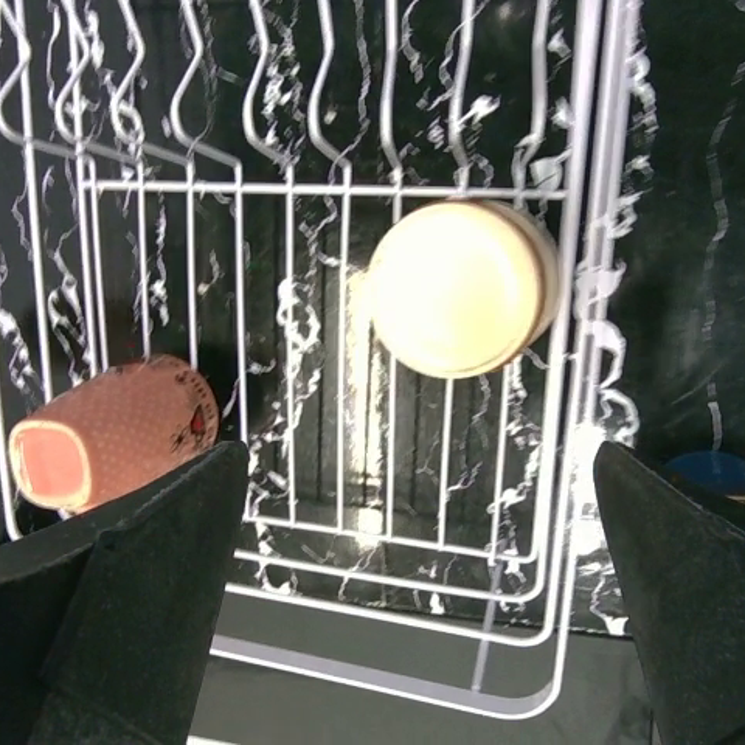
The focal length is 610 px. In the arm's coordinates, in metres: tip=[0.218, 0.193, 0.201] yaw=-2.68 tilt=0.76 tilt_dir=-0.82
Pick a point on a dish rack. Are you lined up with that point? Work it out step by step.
Dish rack: pixel (95, 132)
Going straight down, the gripper lands at: (516, 362)
Offset right in the image ≈ -0.253 m
Offset up in the image ≈ 0.135 m
Image right, in the arm's axes = (cos(yaw), sin(yaw)) = (cos(-2.68), sin(-2.68)) = (-0.895, -0.445)
Image up, in the arm's axes = (-sin(yaw), cos(yaw)) = (0.445, -0.895)
Move = offset right × image right + offset up × image up = -0.253 × (-0.895, -0.445) + 0.135 × (0.445, -0.895) = (0.287, -0.008) m
Target = tip + move = (0.218, 0.193) + (0.287, -0.008) = (0.505, 0.185) m
Length of the move = √(0.287² + (-0.008)²) = 0.287 m
Lined up (within 0.02 m)? 0.287 ≥ 0.02, so no
